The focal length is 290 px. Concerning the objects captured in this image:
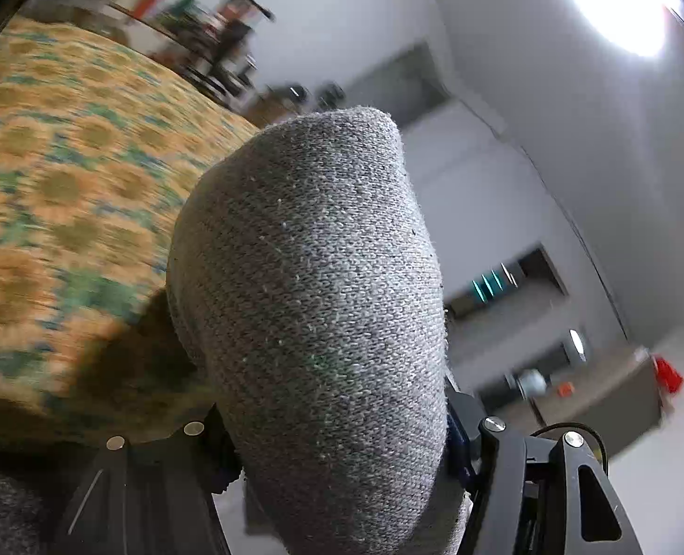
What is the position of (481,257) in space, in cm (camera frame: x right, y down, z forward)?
(181.9, -27.5, 346.1)

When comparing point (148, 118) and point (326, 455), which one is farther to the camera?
point (148, 118)

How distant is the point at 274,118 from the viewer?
2.635 m

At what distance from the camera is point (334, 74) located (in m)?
2.797

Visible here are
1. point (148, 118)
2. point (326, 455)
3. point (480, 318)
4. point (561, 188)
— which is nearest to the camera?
point (326, 455)

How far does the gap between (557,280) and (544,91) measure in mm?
2465

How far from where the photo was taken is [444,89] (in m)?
3.624

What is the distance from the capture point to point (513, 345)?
3158 millimetres

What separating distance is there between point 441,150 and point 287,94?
7.292ft

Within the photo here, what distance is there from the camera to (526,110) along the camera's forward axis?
8.553 ft

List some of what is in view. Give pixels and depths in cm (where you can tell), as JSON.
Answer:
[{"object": "grey knitted garment", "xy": [314, 311], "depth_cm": 6.1}, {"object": "cluttered shelf", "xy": [216, 44]}]

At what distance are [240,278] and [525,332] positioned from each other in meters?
3.927

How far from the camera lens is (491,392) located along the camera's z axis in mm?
3229

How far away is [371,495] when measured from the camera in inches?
2.24

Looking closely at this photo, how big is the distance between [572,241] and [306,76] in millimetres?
3965

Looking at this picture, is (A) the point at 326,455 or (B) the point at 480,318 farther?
(B) the point at 480,318

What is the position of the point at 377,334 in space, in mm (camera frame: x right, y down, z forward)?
(8, 13, 64)

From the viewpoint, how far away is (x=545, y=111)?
230.7 cm
